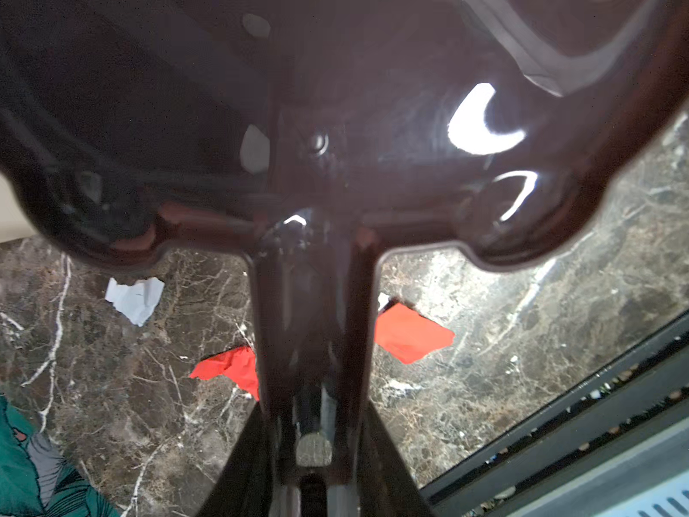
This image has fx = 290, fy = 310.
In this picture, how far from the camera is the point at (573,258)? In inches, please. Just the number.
8.6

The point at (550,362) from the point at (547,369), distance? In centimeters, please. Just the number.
0.6

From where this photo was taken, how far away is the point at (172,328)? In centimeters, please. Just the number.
29.2

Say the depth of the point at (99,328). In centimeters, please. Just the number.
31.0

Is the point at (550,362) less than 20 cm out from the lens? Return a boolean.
false

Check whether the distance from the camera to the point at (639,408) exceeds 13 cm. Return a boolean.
true

